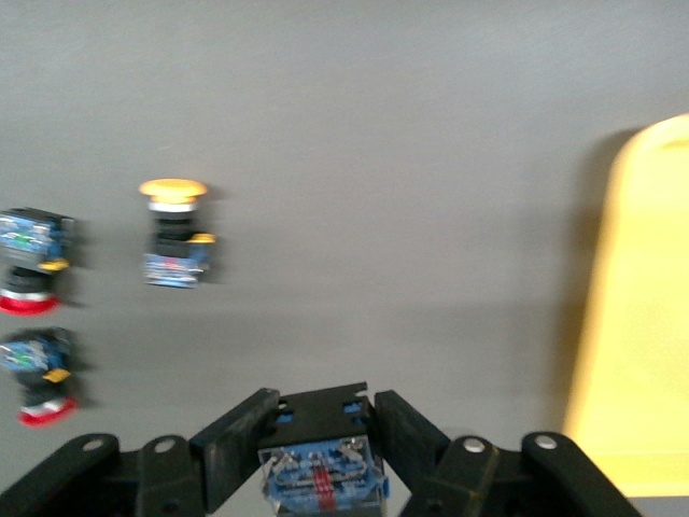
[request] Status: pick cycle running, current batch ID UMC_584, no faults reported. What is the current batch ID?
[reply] UMC_584
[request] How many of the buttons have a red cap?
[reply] Two
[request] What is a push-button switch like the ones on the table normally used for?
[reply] It is pressed to turn an electrical circuit or machine on or off.
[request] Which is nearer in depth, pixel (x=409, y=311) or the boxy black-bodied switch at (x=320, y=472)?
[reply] boxy black-bodied switch at (x=320, y=472)
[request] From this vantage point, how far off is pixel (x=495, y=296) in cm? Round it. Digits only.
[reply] 35
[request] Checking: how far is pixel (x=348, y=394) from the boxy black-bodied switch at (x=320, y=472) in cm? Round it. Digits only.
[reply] 3
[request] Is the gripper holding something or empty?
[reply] Holding something
